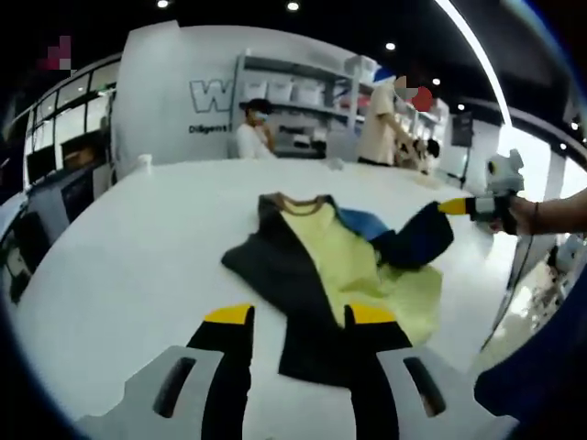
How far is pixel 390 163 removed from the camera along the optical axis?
1.511 meters

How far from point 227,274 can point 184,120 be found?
2672 millimetres

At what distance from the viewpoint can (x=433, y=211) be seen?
0.251m

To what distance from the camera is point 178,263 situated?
254 millimetres

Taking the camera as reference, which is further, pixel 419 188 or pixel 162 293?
pixel 419 188

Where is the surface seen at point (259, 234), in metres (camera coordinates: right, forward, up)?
(-0.067, 0.331, -0.025)

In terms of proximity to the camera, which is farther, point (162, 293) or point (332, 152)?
point (332, 152)

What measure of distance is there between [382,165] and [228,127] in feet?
6.727

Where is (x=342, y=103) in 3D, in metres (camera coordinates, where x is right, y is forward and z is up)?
(0.722, 2.701, 1.893)

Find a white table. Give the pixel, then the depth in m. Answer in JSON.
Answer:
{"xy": [138, 247], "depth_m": 0.263}

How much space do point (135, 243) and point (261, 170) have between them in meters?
0.641

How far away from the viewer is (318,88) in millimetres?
2021

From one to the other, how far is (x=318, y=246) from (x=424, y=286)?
7.55 inches

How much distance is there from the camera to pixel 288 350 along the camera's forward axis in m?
0.164

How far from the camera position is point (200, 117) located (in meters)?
2.130

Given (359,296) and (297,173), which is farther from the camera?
(297,173)

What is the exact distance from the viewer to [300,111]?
257.2 cm

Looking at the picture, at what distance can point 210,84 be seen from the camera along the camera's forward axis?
77.35 inches
